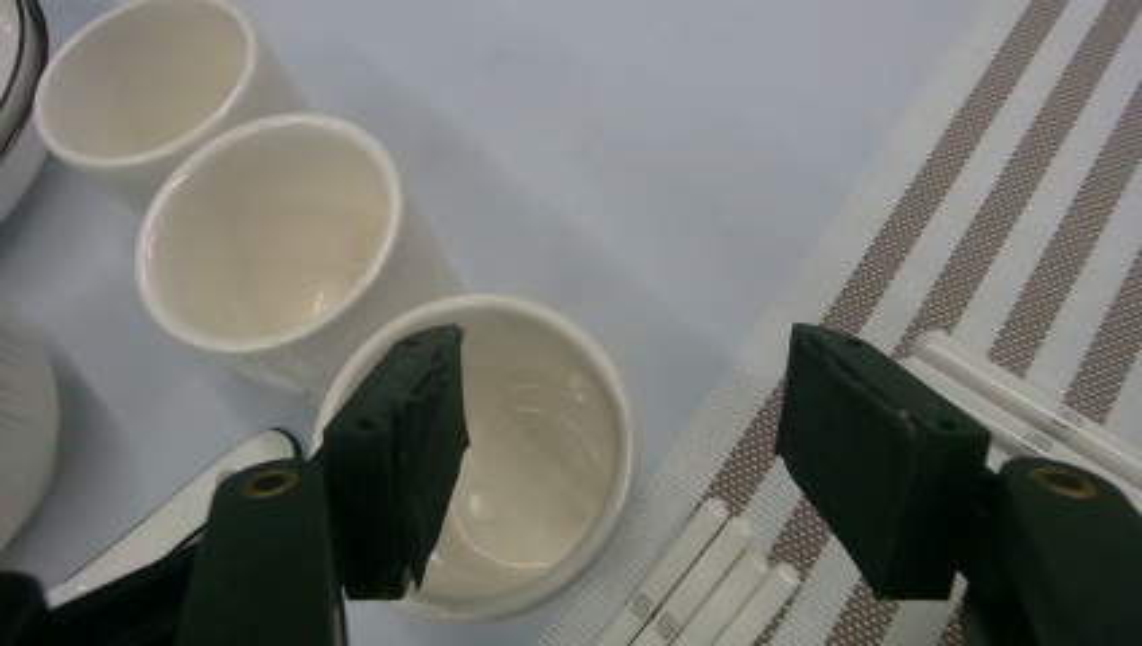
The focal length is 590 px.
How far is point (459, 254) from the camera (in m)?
0.206
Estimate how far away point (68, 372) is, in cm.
20.2
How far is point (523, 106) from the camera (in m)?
0.228
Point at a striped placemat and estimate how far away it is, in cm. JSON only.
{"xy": [981, 246], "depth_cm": 18.9}
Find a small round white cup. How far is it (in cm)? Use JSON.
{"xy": [286, 251], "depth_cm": 17.1}
